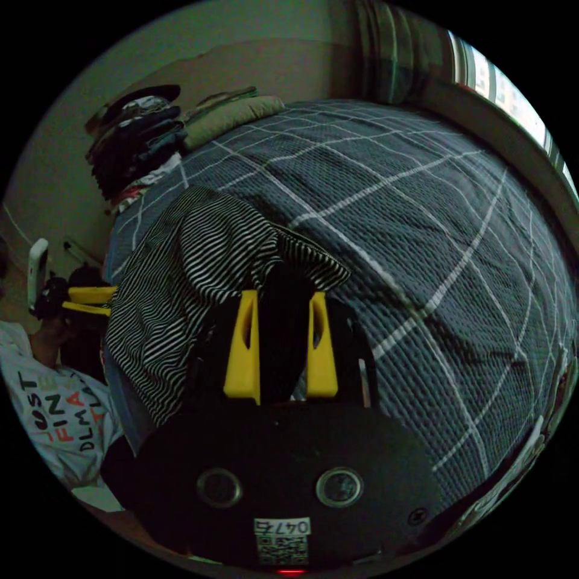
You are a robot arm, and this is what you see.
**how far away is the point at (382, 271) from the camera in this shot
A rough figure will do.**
0.27 m

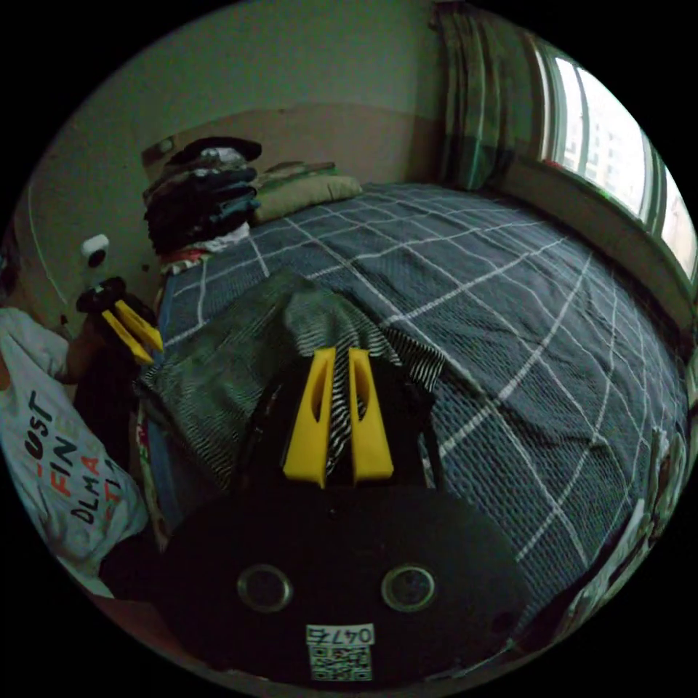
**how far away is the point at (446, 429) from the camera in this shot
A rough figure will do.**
0.33 m

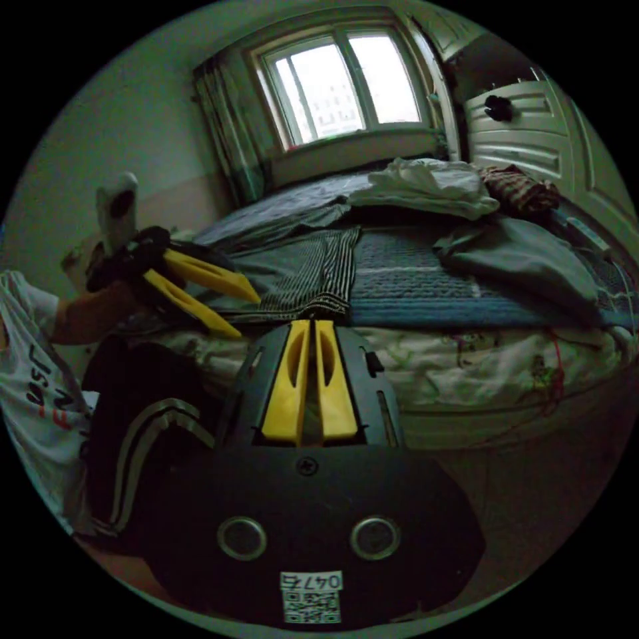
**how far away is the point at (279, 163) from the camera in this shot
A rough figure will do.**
2.70 m

